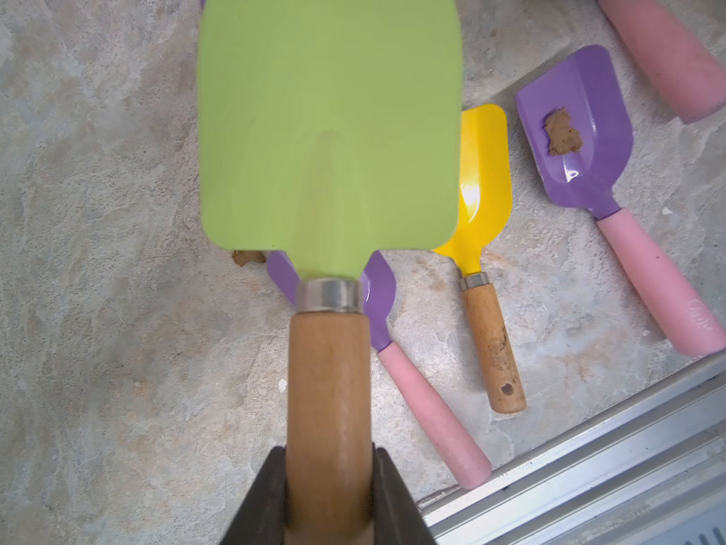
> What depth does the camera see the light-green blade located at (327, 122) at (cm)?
8.7 cm
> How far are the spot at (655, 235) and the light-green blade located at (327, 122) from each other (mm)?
271 mm
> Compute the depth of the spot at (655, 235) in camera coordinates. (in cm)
24.5 cm
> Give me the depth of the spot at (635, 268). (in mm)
229 mm
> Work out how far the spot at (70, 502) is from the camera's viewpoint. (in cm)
20.8 cm
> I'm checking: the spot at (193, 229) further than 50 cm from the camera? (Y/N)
N
